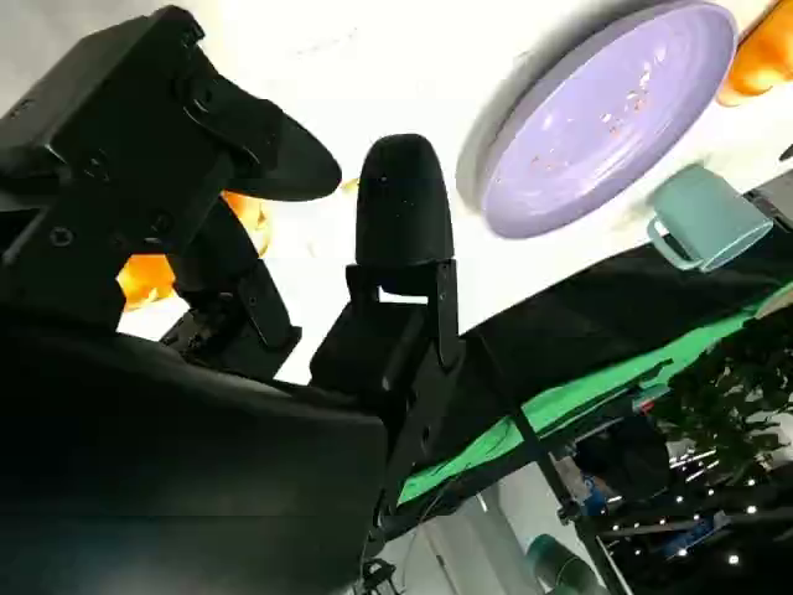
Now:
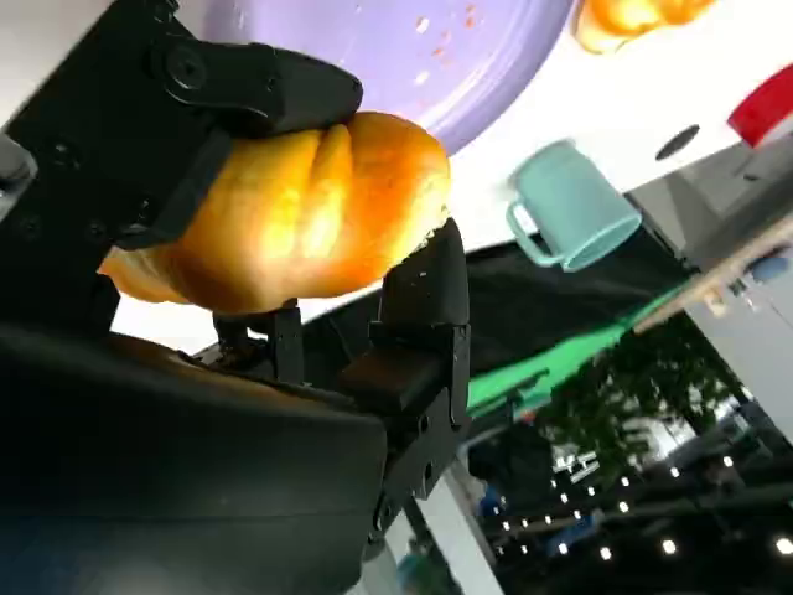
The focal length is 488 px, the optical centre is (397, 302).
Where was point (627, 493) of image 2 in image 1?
[754, 494]
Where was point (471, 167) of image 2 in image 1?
[620, 196]
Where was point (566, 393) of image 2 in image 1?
[679, 385]
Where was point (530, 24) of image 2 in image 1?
[682, 101]
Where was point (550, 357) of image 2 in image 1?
[674, 347]
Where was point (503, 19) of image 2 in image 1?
[662, 100]
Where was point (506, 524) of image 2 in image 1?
[615, 526]
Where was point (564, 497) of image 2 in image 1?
[679, 498]
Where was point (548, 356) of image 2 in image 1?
[672, 346]
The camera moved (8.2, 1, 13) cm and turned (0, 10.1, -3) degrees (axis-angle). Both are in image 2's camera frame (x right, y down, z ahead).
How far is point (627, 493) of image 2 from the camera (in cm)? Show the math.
Match in image 1: (754, 494)
Lens distortion: small
With the camera's turn undone = (754, 494) rotated by (0, -10.1, 3) degrees = (627, 489)
Shift in y = 489 - 493 = -4 px, too small to triangulate
Depth: about 406.5 cm
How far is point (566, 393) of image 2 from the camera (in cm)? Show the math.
Match in image 1: (679, 385)
Lens distortion: small
With the camera's turn undone = (679, 385) rotated by (0, -10.1, 3) degrees = (570, 390)
Shift in x = 570 - 566 = 4 px, too small to triangulate
Depth: about 359.6 cm
